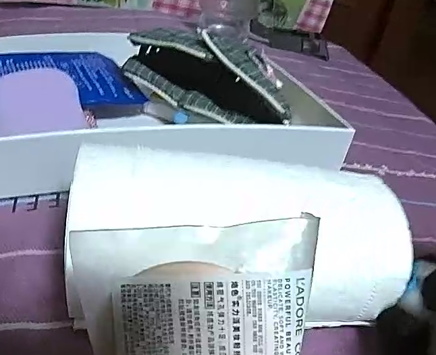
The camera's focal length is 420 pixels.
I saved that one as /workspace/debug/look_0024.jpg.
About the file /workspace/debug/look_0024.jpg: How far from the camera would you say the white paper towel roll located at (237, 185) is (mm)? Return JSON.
{"answer_mm": 161}

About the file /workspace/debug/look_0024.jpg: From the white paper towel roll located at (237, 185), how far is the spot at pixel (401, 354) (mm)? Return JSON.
{"answer_mm": 122}

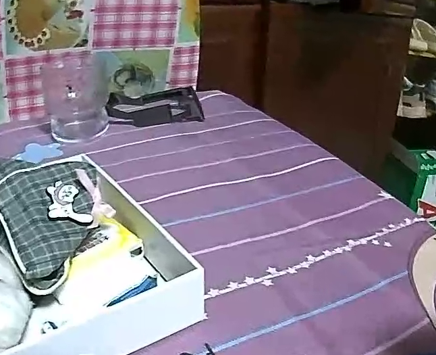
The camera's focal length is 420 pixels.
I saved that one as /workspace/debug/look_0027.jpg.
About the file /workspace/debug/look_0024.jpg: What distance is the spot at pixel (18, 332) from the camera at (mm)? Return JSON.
{"answer_mm": 149}

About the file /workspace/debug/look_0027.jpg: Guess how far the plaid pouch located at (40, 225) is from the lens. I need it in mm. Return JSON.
{"answer_mm": 228}

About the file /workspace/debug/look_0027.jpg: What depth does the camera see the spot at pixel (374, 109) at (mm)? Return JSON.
{"answer_mm": 890}

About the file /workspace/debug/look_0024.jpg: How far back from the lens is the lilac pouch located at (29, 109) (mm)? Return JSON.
{"answer_mm": 229}

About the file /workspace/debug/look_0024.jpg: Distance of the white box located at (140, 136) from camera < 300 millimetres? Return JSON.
{"answer": true}

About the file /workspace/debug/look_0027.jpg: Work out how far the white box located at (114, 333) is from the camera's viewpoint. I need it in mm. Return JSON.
{"answer_mm": 198}

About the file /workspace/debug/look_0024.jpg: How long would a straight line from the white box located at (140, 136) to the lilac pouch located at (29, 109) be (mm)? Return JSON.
{"answer_mm": 72}

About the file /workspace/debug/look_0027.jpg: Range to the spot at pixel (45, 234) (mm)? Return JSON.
{"answer_mm": 224}

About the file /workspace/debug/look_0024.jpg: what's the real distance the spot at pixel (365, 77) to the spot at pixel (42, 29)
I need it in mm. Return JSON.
{"answer_mm": 455}

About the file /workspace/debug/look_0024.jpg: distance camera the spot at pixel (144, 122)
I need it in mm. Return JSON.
{"answer_mm": 314}

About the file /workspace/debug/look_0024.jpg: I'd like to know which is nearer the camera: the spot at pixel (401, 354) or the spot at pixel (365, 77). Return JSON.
{"answer": "spot at pixel (401, 354)"}

